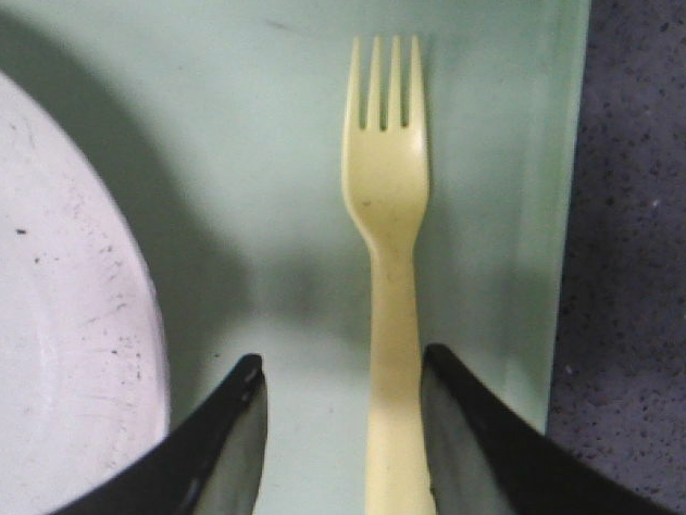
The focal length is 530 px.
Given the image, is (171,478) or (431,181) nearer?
(171,478)

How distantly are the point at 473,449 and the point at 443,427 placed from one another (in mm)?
18

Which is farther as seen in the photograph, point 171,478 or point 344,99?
point 344,99

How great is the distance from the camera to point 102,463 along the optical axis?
161mm

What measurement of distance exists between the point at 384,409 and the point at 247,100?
99 millimetres

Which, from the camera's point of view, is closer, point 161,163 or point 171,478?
point 171,478

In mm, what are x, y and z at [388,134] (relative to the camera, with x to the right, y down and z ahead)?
(13, -36, 154)

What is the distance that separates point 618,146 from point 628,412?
0.272 feet

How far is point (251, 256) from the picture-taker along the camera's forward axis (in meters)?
0.161

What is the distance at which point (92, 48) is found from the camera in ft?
0.496

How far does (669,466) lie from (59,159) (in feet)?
0.672

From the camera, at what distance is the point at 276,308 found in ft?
0.534

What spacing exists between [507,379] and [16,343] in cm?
14.7

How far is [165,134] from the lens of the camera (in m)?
0.155

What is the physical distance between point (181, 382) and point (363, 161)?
8.7 centimetres

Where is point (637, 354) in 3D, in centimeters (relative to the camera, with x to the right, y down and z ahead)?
(9.2, 3.0, 16.9)

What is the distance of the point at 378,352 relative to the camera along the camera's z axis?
159 mm

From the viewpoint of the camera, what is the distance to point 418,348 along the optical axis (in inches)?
6.28

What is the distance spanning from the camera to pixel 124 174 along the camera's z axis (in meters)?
0.157

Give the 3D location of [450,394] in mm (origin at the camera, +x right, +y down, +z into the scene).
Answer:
(18, 23, 92)

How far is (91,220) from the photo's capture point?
0.149 m
